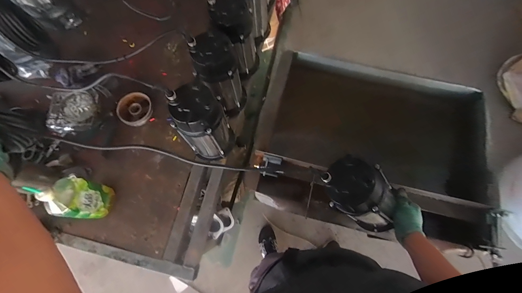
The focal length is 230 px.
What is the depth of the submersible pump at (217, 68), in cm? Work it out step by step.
Edges: (200, 33), (237, 115)
Real size ≈ 27.3 cm
Size in the image = √((237 − 200)² + (115 − 33)²) = 90 px
Depth = focal length × real size ÷ size in the image = 230 × 27.3 ÷ 90 = 69.8 cm
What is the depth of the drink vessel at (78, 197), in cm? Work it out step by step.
Edges: (21, 188), (113, 197)
Real size ≈ 25.1 cm
Size in the image = √((113 − 21)² + (197 − 188)²) = 92 px
Depth = focal length × real size ÷ size in the image = 230 × 25.1 ÷ 92 = 62.8 cm
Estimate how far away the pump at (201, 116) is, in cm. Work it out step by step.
Edges: (174, 90), (229, 152)
Real size ≈ 23.6 cm
Size in the image = √((229 − 174)² + (152 − 90)²) = 83 px
Depth = focal length × real size ÷ size in the image = 230 × 23.6 ÷ 83 = 65.4 cm
